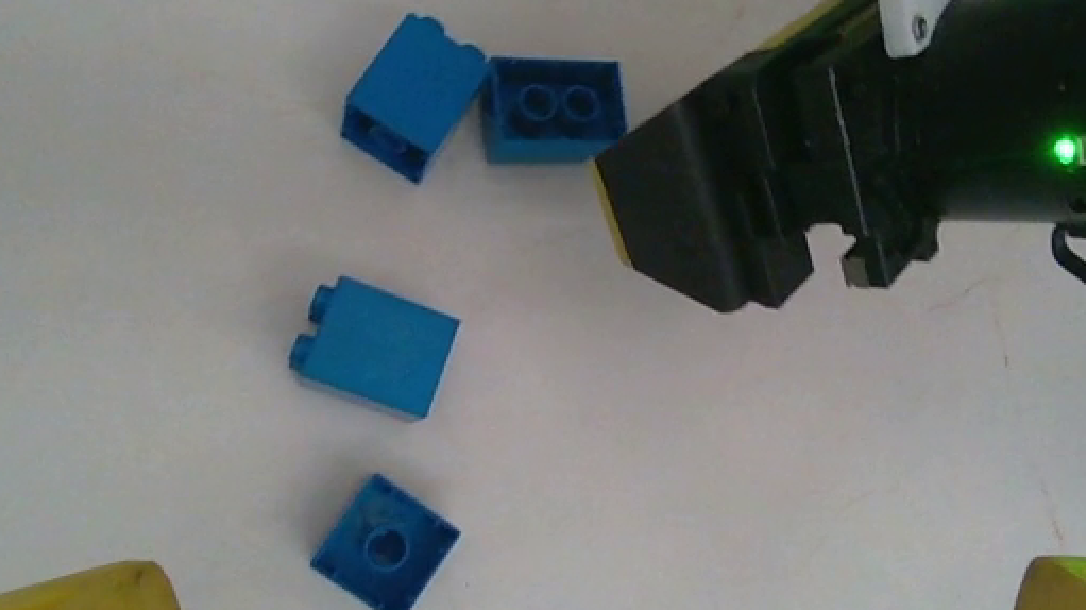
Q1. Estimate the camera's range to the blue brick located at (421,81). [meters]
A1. I'd say 0.265 meters.

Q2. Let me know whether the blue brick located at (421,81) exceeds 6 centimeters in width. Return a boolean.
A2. False

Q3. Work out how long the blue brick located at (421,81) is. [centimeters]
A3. It's about 4.7 centimeters long.

